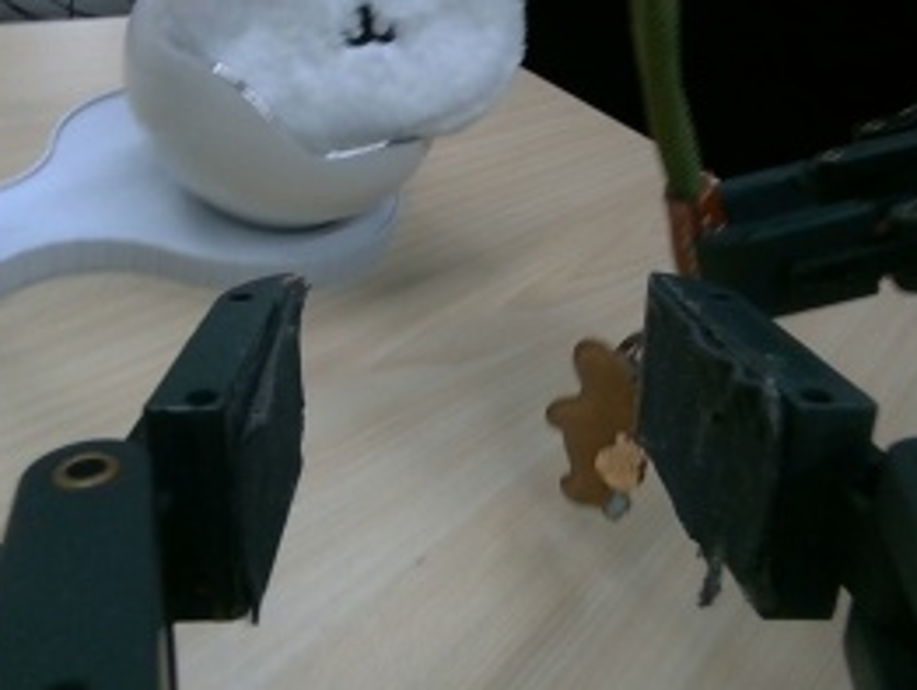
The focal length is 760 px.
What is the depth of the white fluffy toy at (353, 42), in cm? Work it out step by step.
Actual size ≈ 15.8 cm
Edge pixels: (127, 42), (523, 42)
Size in the image = 523 − 127 = 396 px
Depth = focal length × actual size / size in the image = 760 × 15.8 / 396 = 30.3 cm
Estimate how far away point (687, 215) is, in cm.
19.2
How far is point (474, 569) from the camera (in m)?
0.240
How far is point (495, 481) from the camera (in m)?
0.271
